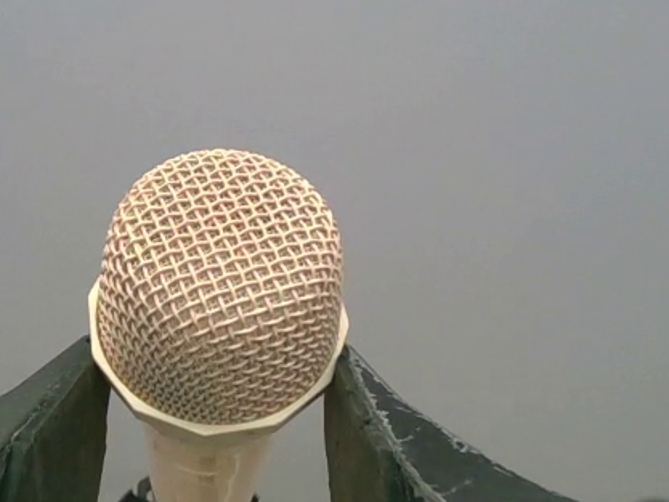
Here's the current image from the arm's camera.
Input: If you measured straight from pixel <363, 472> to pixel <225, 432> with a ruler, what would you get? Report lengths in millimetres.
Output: It's about 32 millimeters.
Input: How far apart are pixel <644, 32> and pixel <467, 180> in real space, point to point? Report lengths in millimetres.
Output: roughly 86 millimeters
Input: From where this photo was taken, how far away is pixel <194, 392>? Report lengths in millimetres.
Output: About 110 millimeters.
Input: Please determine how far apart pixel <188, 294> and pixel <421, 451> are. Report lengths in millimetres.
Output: approx 41 millimeters
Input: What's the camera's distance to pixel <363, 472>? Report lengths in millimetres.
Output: 91 millimeters or so.
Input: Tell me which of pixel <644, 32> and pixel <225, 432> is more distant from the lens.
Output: Probably pixel <644, 32>.
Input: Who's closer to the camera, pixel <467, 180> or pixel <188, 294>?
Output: The nearer one is pixel <188, 294>.
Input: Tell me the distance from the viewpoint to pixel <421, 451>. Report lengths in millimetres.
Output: It's about 90 millimeters away.
